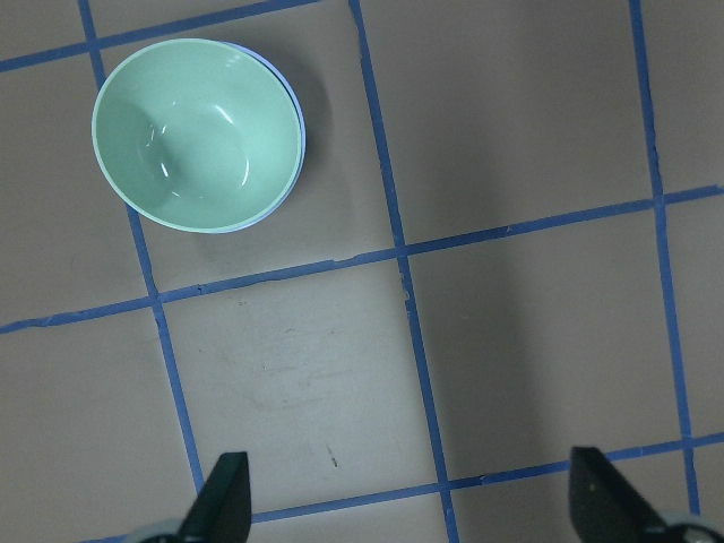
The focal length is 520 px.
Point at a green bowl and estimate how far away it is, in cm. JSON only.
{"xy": [197, 127], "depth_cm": 46.9}
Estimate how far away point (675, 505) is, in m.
0.517
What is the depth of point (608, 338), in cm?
49.8
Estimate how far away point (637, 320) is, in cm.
49.6
